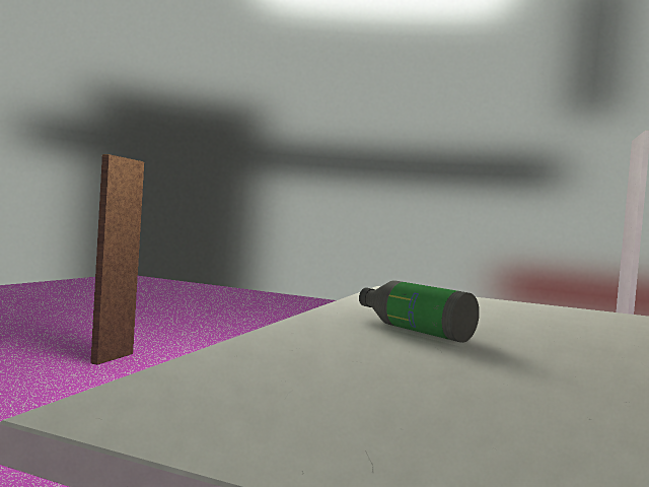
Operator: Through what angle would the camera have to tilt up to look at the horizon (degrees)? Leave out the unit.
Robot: 2
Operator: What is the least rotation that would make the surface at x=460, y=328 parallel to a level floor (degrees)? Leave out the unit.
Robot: 90
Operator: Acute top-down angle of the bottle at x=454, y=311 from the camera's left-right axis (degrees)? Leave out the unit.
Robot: 48
